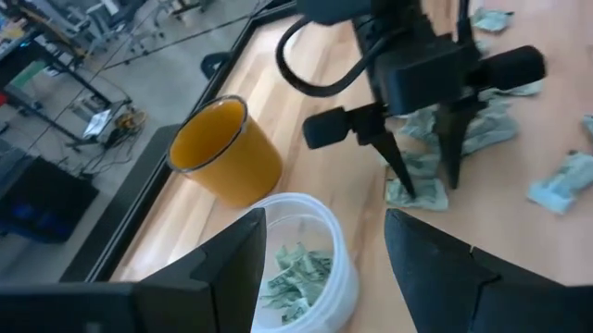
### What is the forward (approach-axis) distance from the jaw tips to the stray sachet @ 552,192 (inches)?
4

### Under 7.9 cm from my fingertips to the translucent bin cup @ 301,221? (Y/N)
N

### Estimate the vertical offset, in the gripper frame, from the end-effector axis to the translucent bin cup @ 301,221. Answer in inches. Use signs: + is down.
3

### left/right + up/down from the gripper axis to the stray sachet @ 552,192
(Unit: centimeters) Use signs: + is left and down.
(-18, 4)

